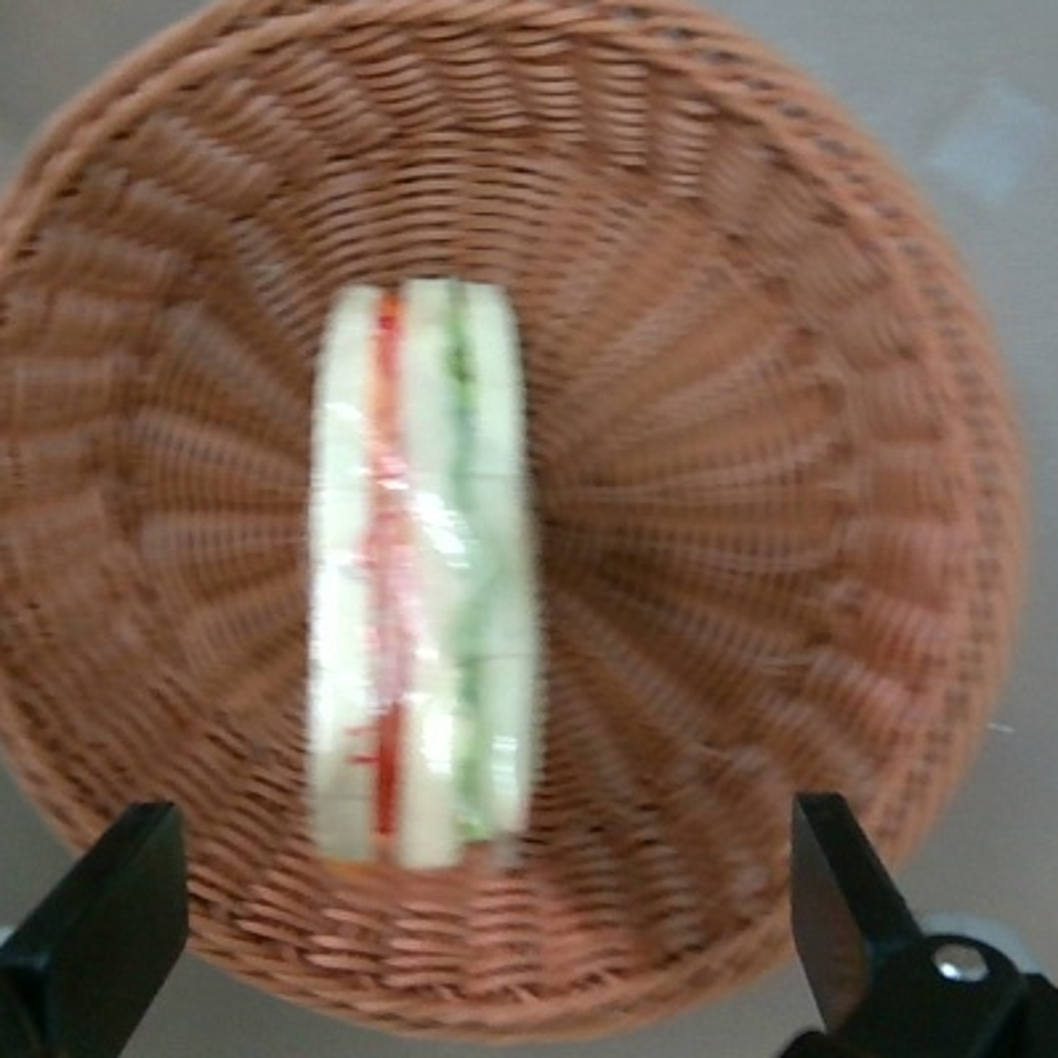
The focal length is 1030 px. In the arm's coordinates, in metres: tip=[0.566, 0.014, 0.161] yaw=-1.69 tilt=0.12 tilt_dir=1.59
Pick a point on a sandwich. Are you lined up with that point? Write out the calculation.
Sandwich: at (418, 567)
Spot straight below the gripper: (542, 599)
Gap right in the picture ~ -0.026 m
Gap up in the picture ~ 0.011 m
Picture right, in the arm's axes = (cos(yaw), sin(yaw)) = (cos(-1.69), sin(-1.69)) = (-0.119, -0.993)
Picture up, in the arm's axes = (-sin(yaw), cos(yaw)) = (0.993, -0.119)
Move = gap right * picture right + gap up * picture up = -0.026 * (-0.119, -0.993) + 0.011 * (0.993, -0.119) = (0.014, 0.025) m
Goal = tip + move = (0.566, 0.014) + (0.014, 0.025) = (0.580, 0.039) m
Distance to move = sqrt(0.014**2 + 0.025**2) = 0.029 m
Lined up (within 0.02 m)? 0.029 >= 0.02, so no
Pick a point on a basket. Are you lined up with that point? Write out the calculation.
Basket: at (761, 583)
Spot straight below the gripper: (542, 599)
Gap right in the picture ~ 0.055 m
Gap up in the picture ~ -0.016 m
Picture right, in the arm's axes = (cos(yaw), sin(yaw)) = (cos(-1.69), sin(-1.69)) = (-0.119, -0.993)
Picture up, in the arm's axes = (-sin(yaw), cos(yaw)) = (0.993, -0.119)
Move = gap right * picture right + gap up * picture up = 0.055 * (-0.119, -0.993) + (-0.016) * (0.993, -0.119) = (-0.022, -0.053) m
Goal = tip + move = (0.566, 0.014) + (-0.022, -0.053) = (0.544, -0.039) m
Distance to move = sqrt((-0.022)**2 + (-0.053)**2) = 0.057 m
Lined up (within 0.02 m)? 0.057 >= 0.02, so no
